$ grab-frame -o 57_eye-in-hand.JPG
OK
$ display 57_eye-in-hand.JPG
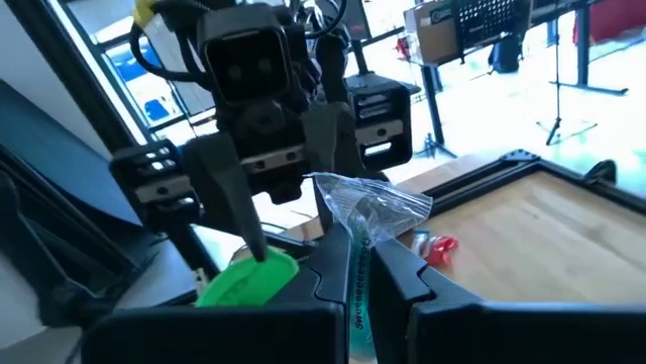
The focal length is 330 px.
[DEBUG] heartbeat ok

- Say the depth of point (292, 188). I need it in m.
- 0.23 meters
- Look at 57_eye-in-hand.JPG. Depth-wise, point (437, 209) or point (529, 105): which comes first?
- Point (437, 209)
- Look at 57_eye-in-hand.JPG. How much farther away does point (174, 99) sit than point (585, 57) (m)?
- 0.52 meters
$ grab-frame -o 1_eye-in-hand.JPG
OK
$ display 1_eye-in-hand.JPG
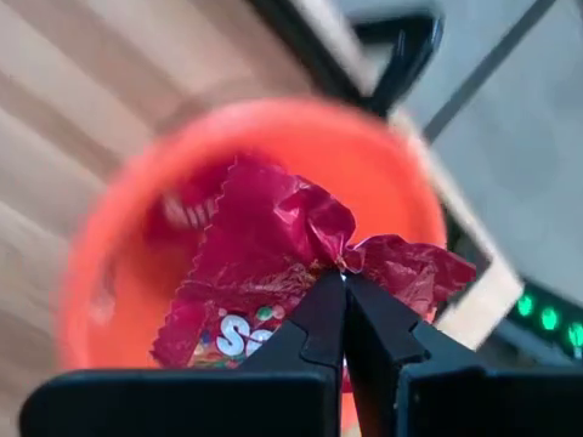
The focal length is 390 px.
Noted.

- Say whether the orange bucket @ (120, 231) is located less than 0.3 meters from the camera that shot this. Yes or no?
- Yes
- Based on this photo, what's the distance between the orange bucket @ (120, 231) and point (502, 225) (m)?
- 1.90 meters
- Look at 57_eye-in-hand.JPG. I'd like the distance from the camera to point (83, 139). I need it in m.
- 2.94 meters
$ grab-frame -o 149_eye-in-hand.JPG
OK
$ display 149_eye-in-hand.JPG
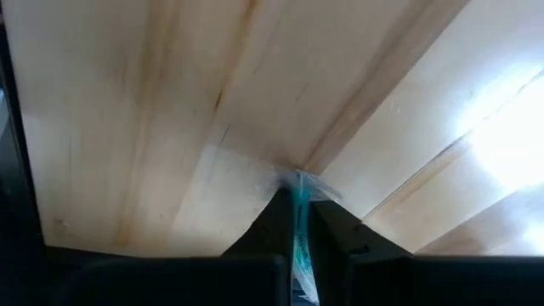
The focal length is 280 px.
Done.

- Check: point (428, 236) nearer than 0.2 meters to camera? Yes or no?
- Yes
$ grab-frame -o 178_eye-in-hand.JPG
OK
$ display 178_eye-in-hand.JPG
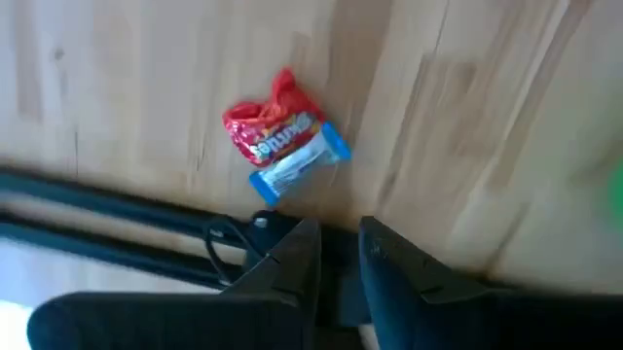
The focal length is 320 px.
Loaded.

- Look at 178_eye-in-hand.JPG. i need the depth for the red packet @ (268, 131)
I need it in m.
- 0.25 meters
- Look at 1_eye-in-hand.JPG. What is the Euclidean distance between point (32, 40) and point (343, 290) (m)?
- 0.22 meters
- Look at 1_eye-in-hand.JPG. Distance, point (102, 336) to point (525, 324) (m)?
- 1.77 meters
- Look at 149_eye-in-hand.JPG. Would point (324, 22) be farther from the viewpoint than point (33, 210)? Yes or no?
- No
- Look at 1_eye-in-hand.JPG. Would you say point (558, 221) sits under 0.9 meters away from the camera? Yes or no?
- No
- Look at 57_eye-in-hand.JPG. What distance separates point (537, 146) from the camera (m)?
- 2.39 meters
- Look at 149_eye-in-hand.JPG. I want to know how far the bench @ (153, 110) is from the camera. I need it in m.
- 0.08 meters
